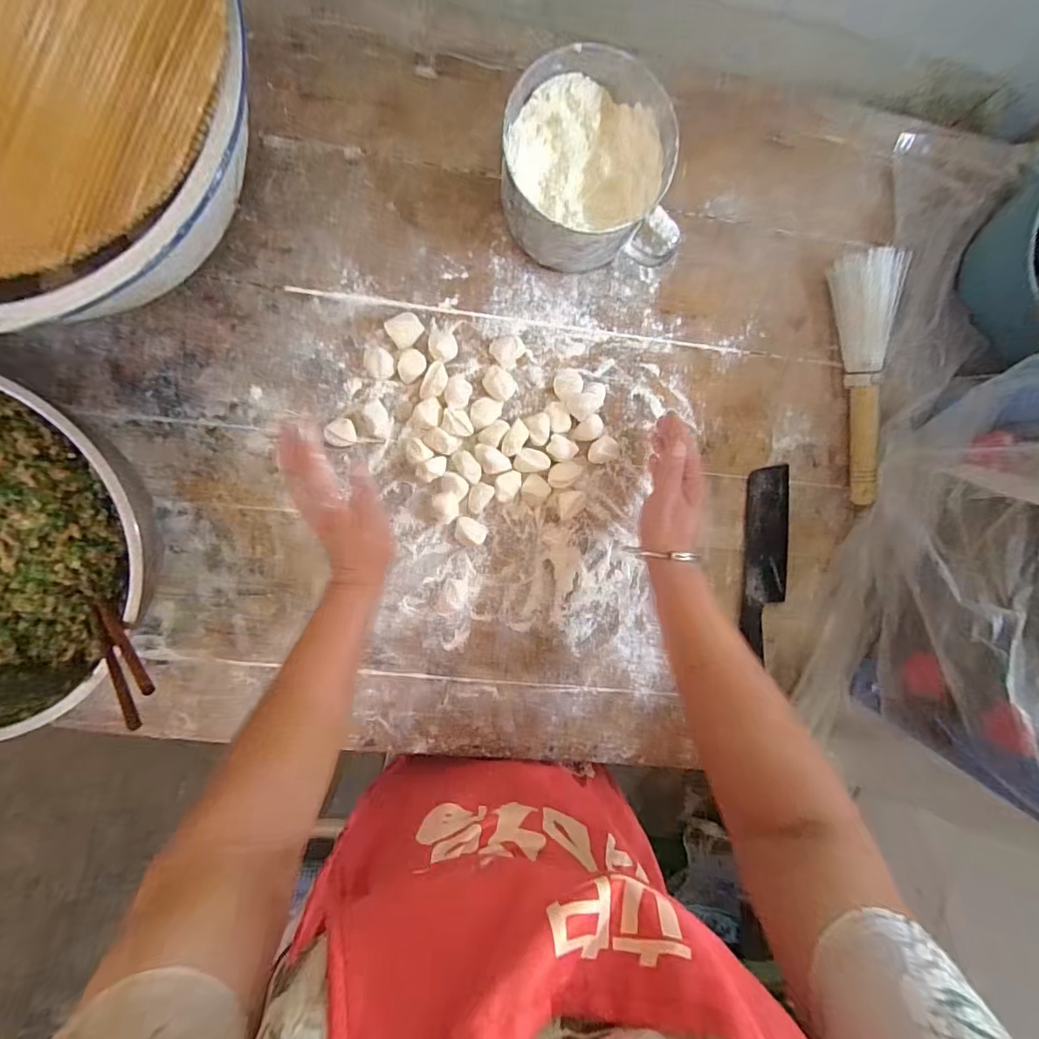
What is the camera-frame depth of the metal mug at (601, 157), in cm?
44.3
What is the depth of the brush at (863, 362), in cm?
50.8
